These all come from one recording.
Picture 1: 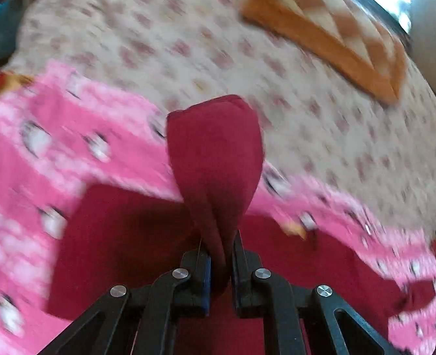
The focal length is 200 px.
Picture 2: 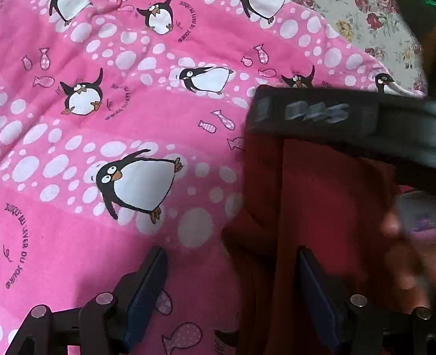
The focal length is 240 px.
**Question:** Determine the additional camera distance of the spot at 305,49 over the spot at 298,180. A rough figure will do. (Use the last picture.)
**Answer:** about 92 millimetres

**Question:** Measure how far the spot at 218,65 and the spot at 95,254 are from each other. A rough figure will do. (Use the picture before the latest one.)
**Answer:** about 323 millimetres

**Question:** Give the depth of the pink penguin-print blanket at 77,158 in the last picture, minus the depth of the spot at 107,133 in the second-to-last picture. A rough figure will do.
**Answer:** -119 millimetres

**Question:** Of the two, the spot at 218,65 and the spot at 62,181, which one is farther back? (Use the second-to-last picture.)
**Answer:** the spot at 218,65

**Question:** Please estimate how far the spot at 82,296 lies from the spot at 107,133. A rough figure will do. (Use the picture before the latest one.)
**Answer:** about 225 millimetres

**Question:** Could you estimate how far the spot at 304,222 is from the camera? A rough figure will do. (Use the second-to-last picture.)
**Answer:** about 333 millimetres

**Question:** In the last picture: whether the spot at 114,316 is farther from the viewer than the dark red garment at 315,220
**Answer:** no

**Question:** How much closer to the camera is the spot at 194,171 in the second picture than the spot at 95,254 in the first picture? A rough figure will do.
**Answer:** 30 millimetres

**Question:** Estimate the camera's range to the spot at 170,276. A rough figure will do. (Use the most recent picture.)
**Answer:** about 111 millimetres

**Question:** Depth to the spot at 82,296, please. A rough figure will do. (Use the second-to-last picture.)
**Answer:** about 145 millimetres

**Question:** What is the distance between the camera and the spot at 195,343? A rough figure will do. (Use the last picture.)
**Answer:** about 95 millimetres

